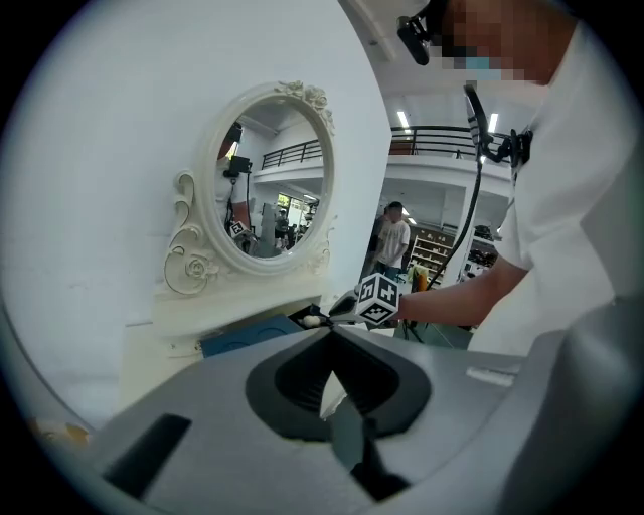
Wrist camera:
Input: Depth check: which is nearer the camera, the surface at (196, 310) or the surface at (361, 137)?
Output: the surface at (196, 310)
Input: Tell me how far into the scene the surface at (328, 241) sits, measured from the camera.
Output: 78.7 cm
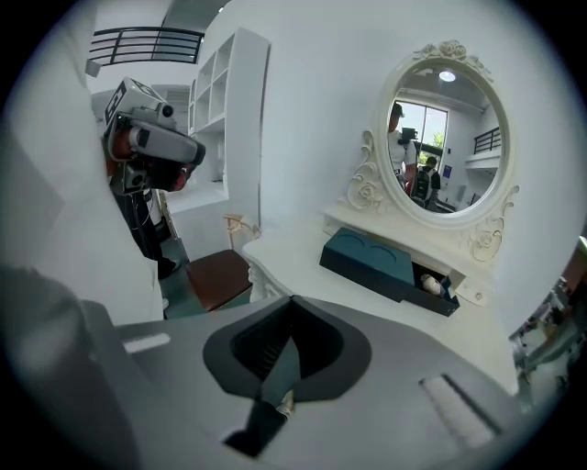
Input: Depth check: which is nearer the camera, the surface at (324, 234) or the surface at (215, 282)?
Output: the surface at (324, 234)
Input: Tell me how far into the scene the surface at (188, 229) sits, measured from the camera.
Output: 75.3 cm
